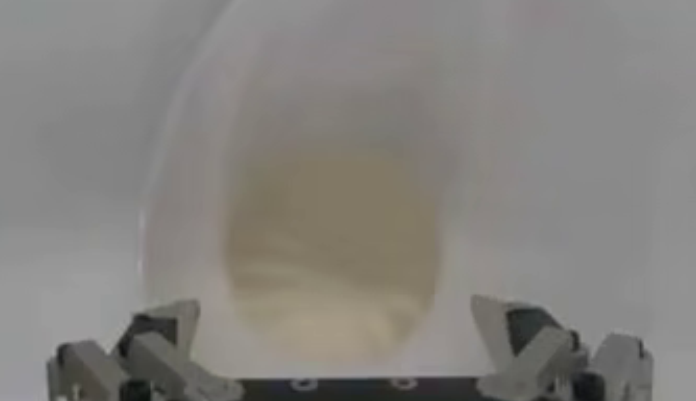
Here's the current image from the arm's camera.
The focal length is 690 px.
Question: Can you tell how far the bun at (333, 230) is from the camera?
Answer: 26.1 centimeters

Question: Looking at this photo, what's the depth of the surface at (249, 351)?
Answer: 26.2 centimeters

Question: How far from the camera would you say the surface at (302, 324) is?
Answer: 26.5 centimeters

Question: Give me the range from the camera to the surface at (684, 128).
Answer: 27.3 centimeters

